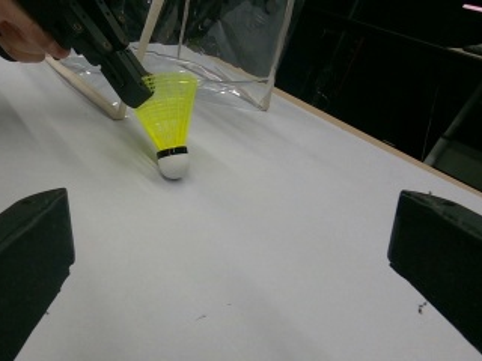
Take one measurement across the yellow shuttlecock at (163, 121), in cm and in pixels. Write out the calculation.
Real span: about 8.2 cm
Opposite edges: (158, 167), (169, 72)
Span in the image = sqrt((169 - 158)^2 + (167 - 72)^2) = 96 px
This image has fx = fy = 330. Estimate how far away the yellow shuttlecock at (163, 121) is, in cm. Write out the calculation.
Depth = focal length * real span / span in the image = 330 * 8.2 / 96 = 28.2 cm
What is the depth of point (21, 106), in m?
0.33
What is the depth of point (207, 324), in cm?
17.3
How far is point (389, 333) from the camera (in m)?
0.19
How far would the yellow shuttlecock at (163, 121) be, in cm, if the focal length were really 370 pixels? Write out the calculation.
Depth = focal length * real span / span in the image = 370 * 8.2 / 96 = 31.6 cm
